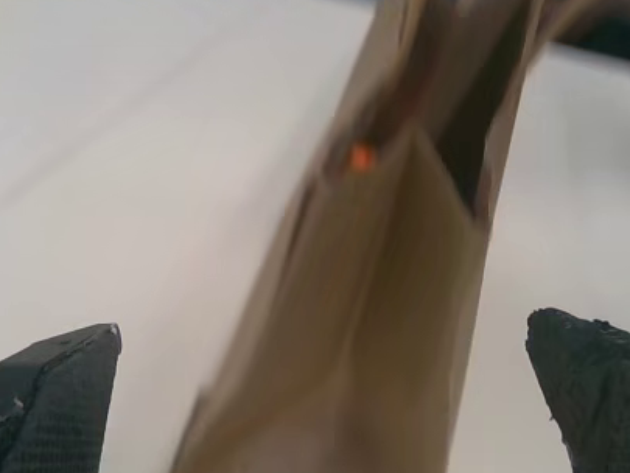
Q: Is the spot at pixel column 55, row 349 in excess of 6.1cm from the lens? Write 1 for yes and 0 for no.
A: 1
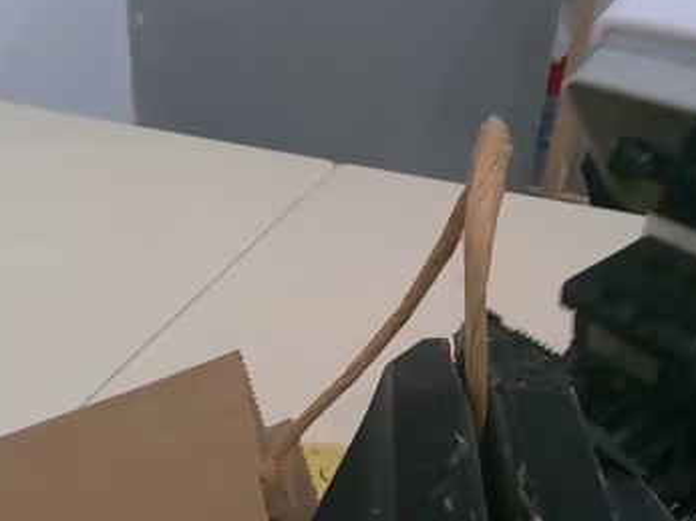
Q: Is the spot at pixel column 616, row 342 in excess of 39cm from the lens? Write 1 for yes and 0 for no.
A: 0
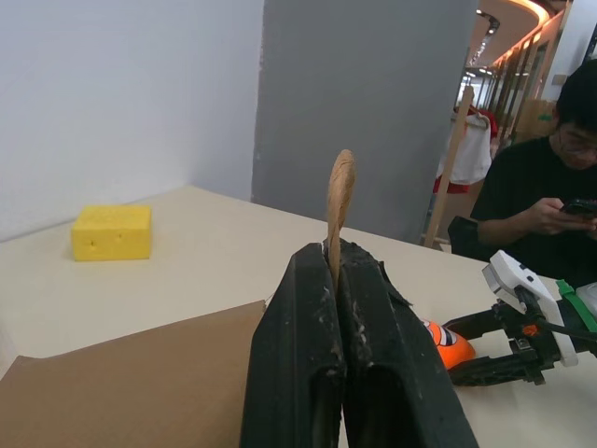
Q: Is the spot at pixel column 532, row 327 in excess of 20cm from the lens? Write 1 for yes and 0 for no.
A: 1
